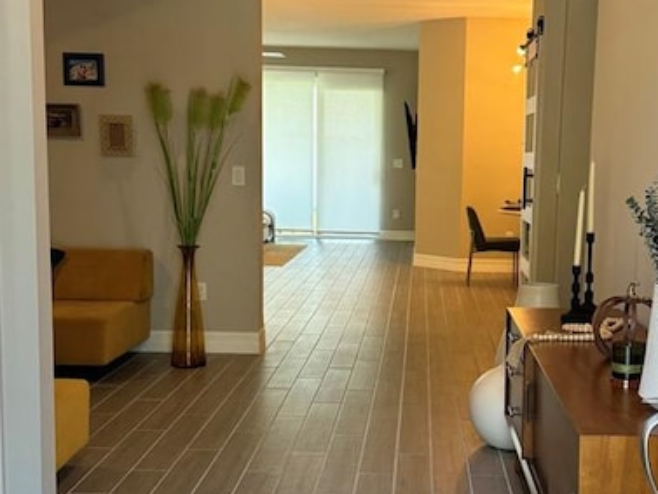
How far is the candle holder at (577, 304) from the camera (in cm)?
371.1
